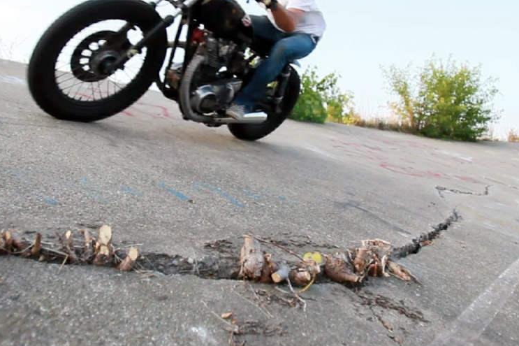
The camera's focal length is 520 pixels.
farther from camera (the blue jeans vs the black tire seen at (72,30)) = blue jeans
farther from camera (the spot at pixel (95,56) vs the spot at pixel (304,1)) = spot at pixel (304,1)
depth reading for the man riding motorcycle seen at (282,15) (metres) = 2.9
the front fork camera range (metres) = 2.7
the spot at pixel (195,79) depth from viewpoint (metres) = 2.8
